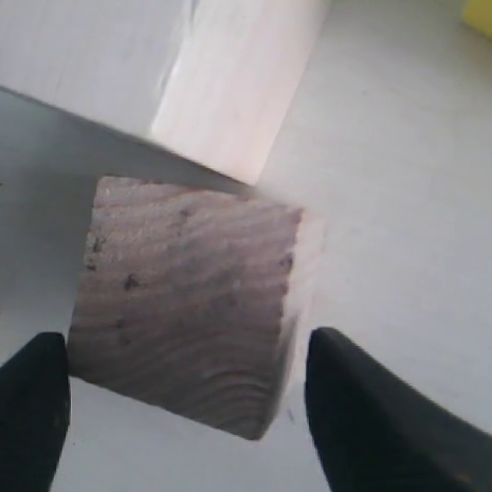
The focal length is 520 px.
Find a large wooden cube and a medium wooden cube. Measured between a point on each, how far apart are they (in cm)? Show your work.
Large wooden cube: pixel (110, 65), depth ≈ 8.9 cm
Medium wooden cube: pixel (188, 309), depth ≈ 11.3 cm
Difference across the image ≈ 4.8 cm
Depth difference = 11.3 − 8.9 = 2.4 cm
Total distance = √(difference across the image² + depth difference²) = √(4.8² + 2.4²) = 5.4 cm
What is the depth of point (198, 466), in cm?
16.5
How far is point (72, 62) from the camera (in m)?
0.092
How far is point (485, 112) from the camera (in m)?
0.140
